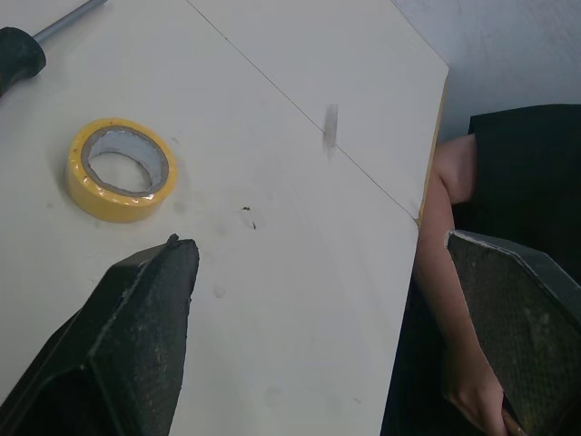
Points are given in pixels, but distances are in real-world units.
the point at (299,99) distance from the point at (69,73): 17.9 centimetres
sensor-to-point at (359,190) distance: 31.1 centimetres
the point at (261,310) distance to camera: 19.9 centimetres
the point at (69,73) camera depth: 18.9 centimetres
depth reading for the point at (299,99): 31.4 centimetres
the point at (525,401) vs the point at (15,72) farther: the point at (15,72)
the point at (45,140) to the point at (525,401) straight line: 20.3 centimetres
